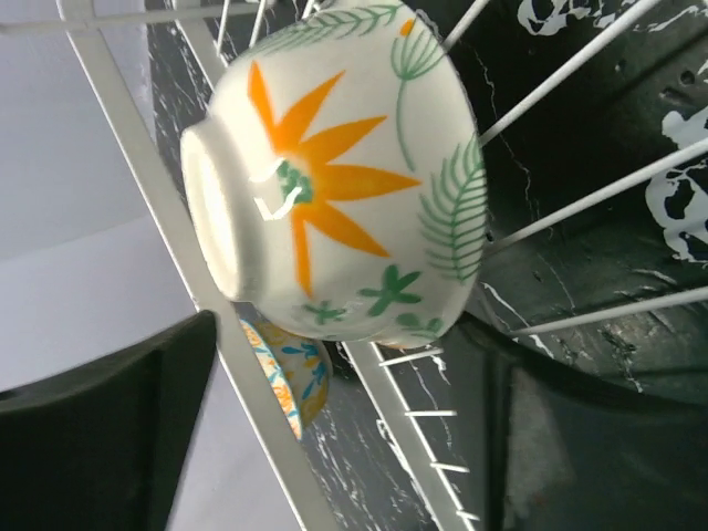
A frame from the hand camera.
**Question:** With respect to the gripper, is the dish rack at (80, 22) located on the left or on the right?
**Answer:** left

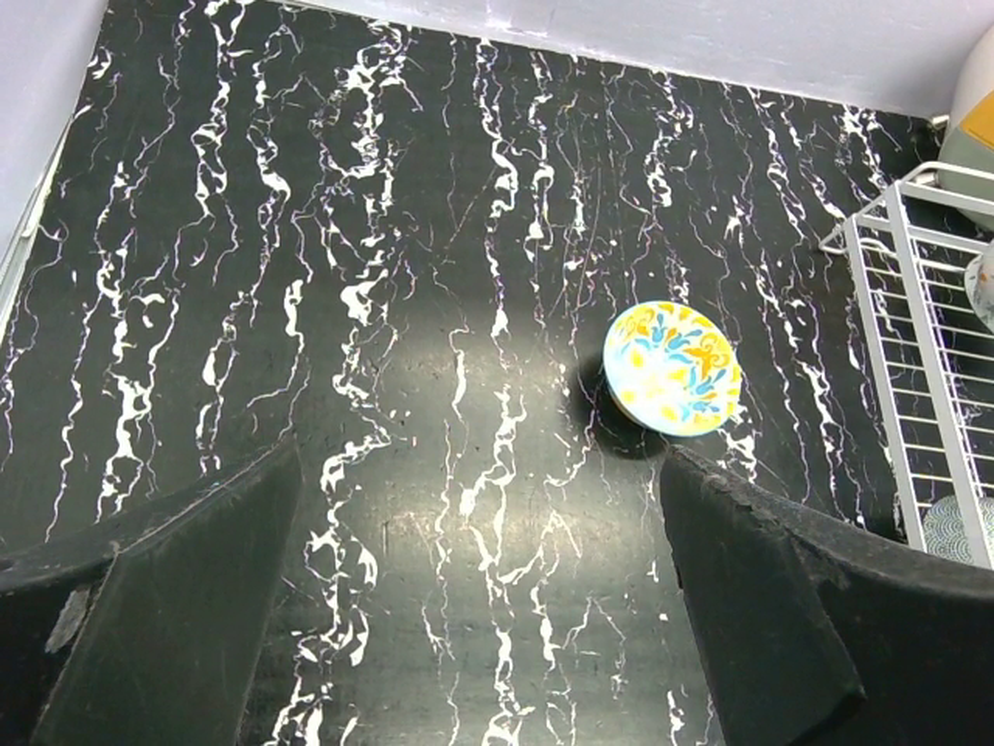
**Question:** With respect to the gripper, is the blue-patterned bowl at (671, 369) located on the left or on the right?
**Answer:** right

